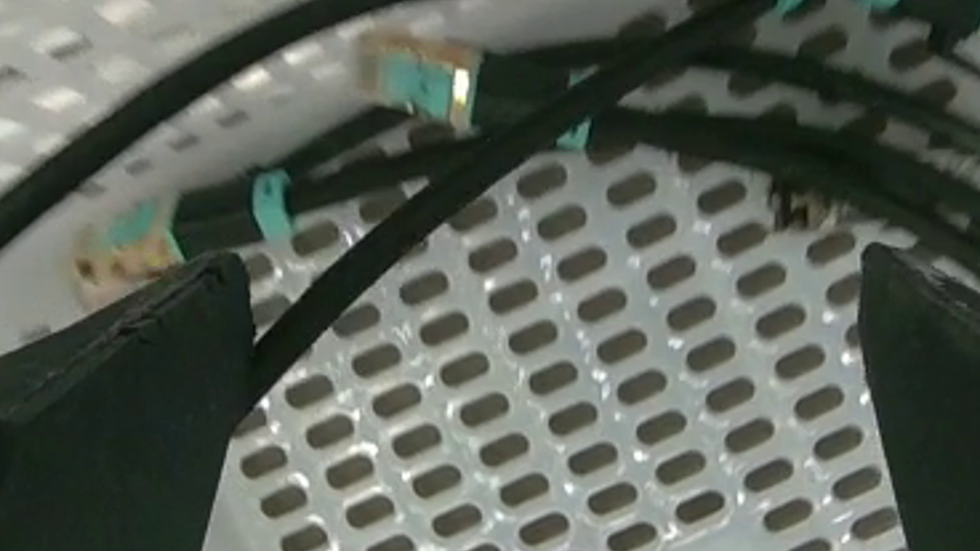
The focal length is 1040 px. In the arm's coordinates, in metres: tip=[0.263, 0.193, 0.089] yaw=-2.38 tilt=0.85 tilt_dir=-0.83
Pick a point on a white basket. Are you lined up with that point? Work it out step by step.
White basket: at (557, 523)
Spot straight below the gripper: (546, 227)
Error right in the picture ≈ 0.002 m
Error up in the picture ≈ -0.063 m
Picture right, in the arm's axes = (cos(yaw), sin(yaw)) = (cos(-2.38), sin(-2.38)) = (-0.724, -0.690)
Picture up, in the arm's axes = (-sin(yaw), cos(yaw)) = (0.690, -0.724)
Move = error right × picture right + error up × picture up = 0.002 × (-0.724, -0.690) + (-0.063) × (0.690, -0.724) = (-0.045, 0.044) m
New position = tip + move = (0.263, 0.193) + (-0.045, 0.044) = (0.218, 0.237) m
Length of the move = √((-0.045)² + 0.044²) = 0.063 m
Lined up (within 0.02 m)? 0.063 ≥ 0.02, so no
